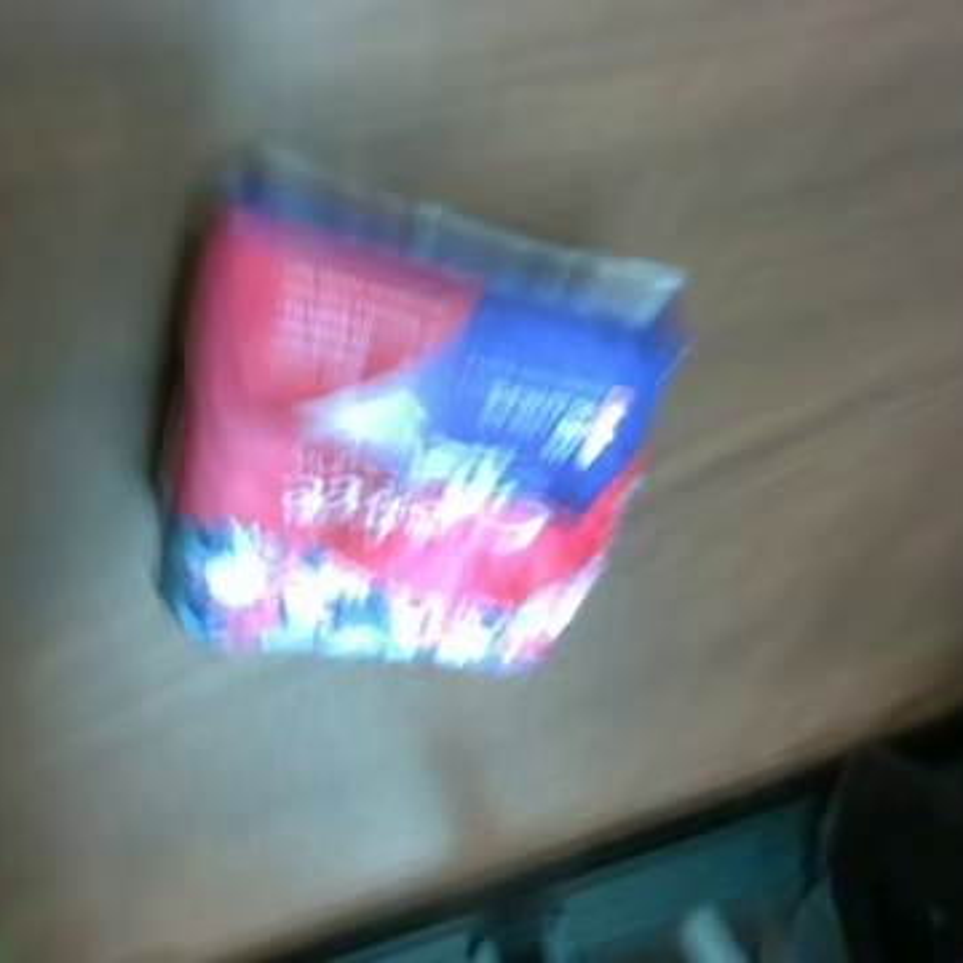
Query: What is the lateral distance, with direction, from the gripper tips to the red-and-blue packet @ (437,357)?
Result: 20mm to the right
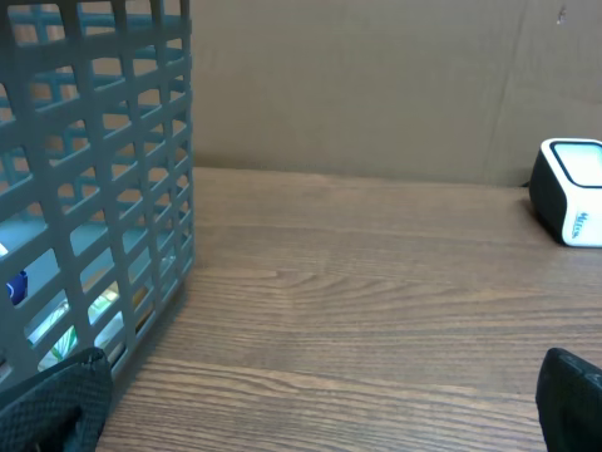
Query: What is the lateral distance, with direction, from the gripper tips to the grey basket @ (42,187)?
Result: 113mm to the left
